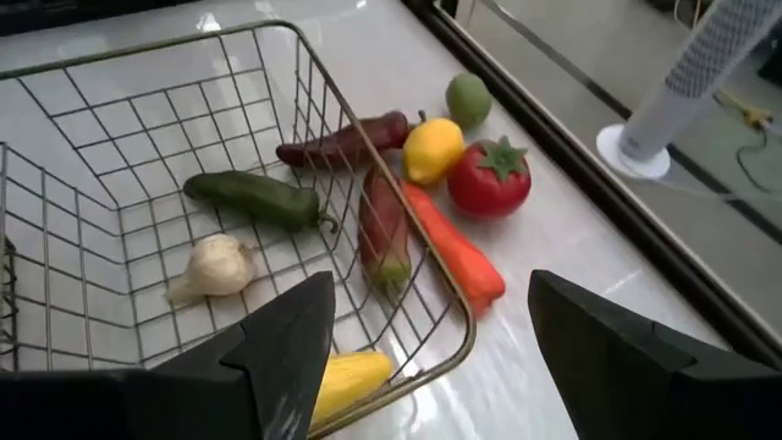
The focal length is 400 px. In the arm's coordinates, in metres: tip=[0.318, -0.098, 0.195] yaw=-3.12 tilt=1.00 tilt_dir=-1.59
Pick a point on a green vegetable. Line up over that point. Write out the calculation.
Green vegetable: at (284, 205)
Spot straight below the gripper: (396, 425)
Gap right in the image ≈ -0.093 m
Gap up in the image ≈ 0.152 m
Image right, in the arm's axes = (cos(yaw), sin(yaw)) = (cos(-3.12), sin(-3.12)) = (-1.000, -0.022)
Image up, in the arm's axes = (-sin(yaw), cos(yaw)) = (0.022, -1.000)
Move = gap right × image right + gap up × image up = -0.093 × (-1.000, -0.022) + 0.152 × (0.022, -1.000) = (0.096, -0.150) m
New position = tip + move = (0.318, -0.098) + (0.096, -0.150) = (0.414, -0.248) m
Distance to move = √(0.096² + (-0.150)²) = 0.178 m
Lined up before moving (within 0.02 m)? 0.178 ≥ 0.02, so no
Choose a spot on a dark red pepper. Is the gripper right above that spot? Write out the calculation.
Dark red pepper: at (389, 128)
Spot straight below the gripper: (396, 425)
Gap right in the image ≈ -0.009 m
Gap up in the image ≈ 0.241 m
Image right, in the arm's axes = (cos(yaw), sin(yaw)) = (cos(-3.12), sin(-3.12)) = (-1.000, -0.022)
Image up, in the arm's axes = (-sin(yaw), cos(yaw)) = (0.022, -1.000)
Move = gap right × image right + gap up × image up = -0.009 × (-1.000, -0.022) + 0.241 × (0.022, -1.000) = (0.014, -0.241) m
New position = tip + move = (0.318, -0.098) + (0.014, -0.241) = (0.332, -0.339) m
Distance to move = √(0.014² + (-0.241)²) = 0.241 m
Lined up (within 0.02 m)? 0.241 ≥ 0.02, so no
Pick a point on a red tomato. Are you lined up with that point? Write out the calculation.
Red tomato: at (490, 179)
Spot straight below the gripper: (396, 425)
Gap right in the image ≈ 0.071 m
Gap up in the image ≈ 0.167 m
Image right, in the arm's axes = (cos(yaw), sin(yaw)) = (cos(-3.12), sin(-3.12)) = (-1.000, -0.022)
Image up, in the arm's axes = (-sin(yaw), cos(yaw)) = (0.022, -1.000)
Move = gap right × image right + gap up × image up = 0.071 × (-1.000, -0.022) + 0.167 × (0.022, -1.000) = (-0.067, -0.169) m
New position = tip + move = (0.318, -0.098) + (-0.067, -0.169) = (0.251, -0.267) m
Distance to move = √((-0.067)² + (-0.169)²) = 0.182 m
Lined up (within 0.02 m)? 0.182 ≥ 0.02, so no
